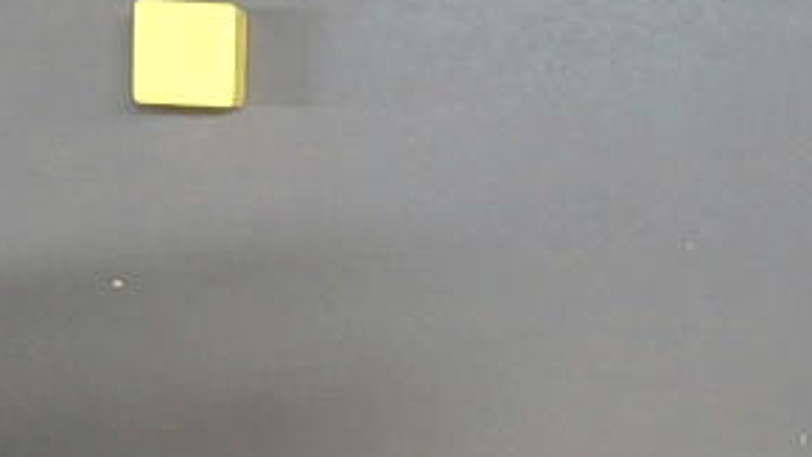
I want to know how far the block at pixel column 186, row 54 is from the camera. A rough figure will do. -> About 21 in.
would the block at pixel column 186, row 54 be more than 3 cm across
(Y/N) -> Y.
